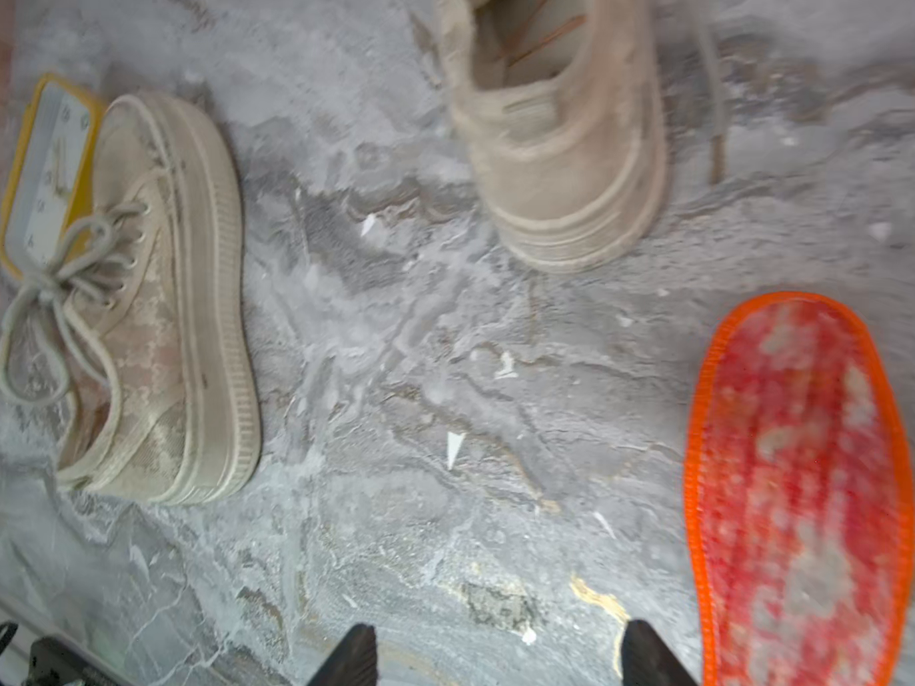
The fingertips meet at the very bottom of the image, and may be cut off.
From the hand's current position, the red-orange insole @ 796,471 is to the right.
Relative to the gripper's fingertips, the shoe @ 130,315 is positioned 0.21 meters to the left, 0.01 meters up and 0.18 meters forward.
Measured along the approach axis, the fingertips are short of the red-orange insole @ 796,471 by 0.08 meters.
